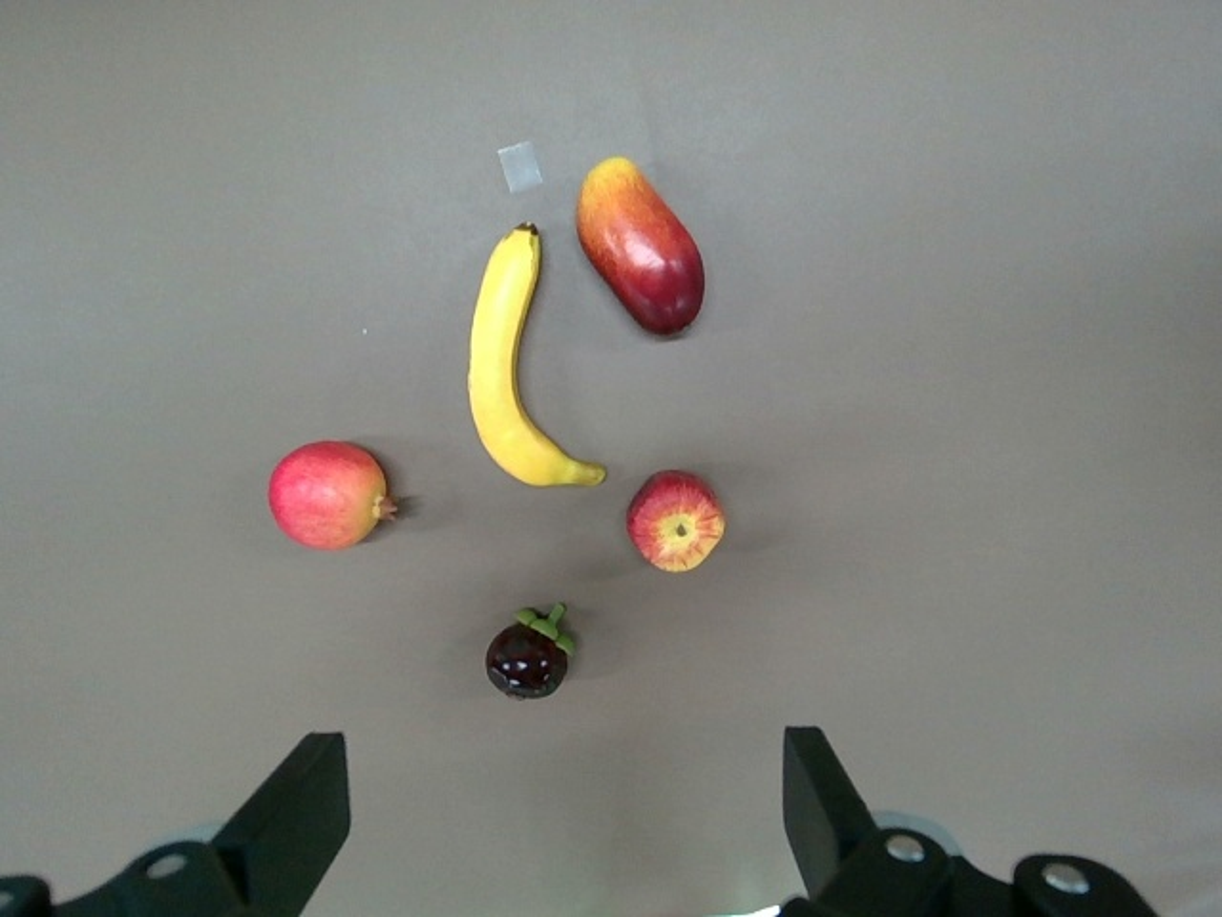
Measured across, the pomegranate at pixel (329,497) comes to 0.077 m.
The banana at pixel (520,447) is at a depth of 0.529 m.
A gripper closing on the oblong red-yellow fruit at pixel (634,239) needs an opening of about 0.062 m.
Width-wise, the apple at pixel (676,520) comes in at 0.065 m.
